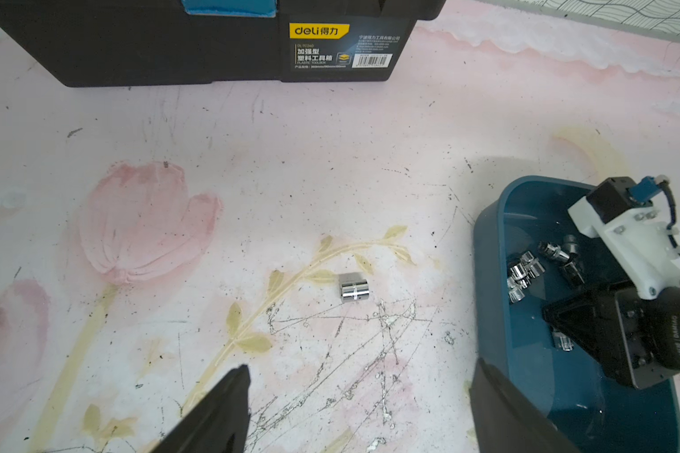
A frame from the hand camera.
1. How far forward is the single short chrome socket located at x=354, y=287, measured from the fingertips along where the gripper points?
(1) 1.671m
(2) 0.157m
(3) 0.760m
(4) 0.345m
2
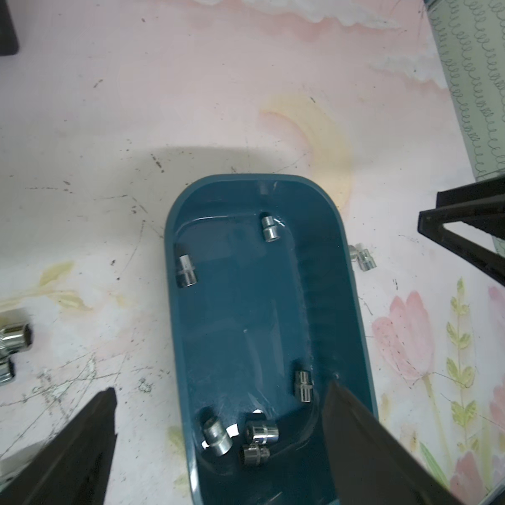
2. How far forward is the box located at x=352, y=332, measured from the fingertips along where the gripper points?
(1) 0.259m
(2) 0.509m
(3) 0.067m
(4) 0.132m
4
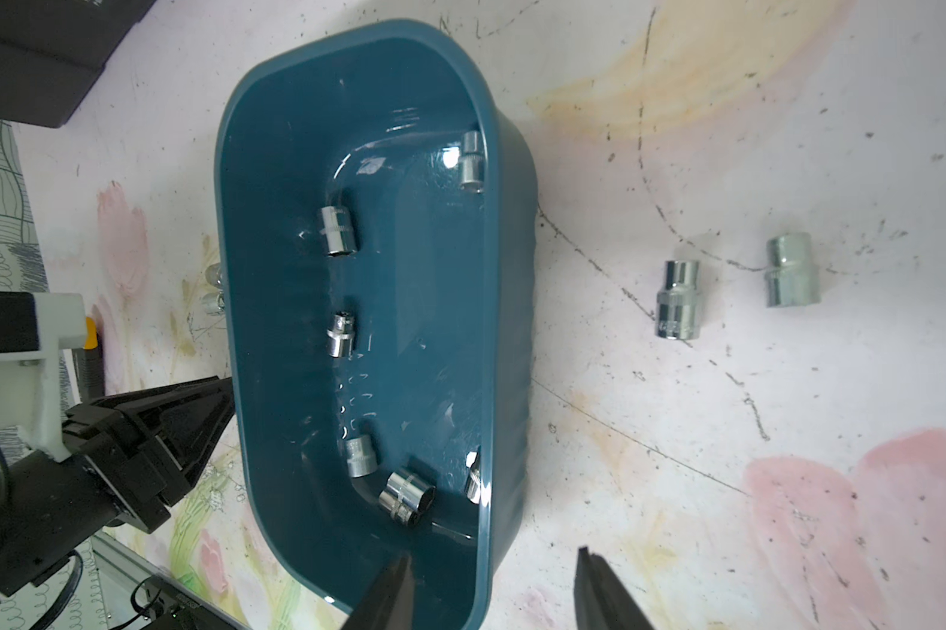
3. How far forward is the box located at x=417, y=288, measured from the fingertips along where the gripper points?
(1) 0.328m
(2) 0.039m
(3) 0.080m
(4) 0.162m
4
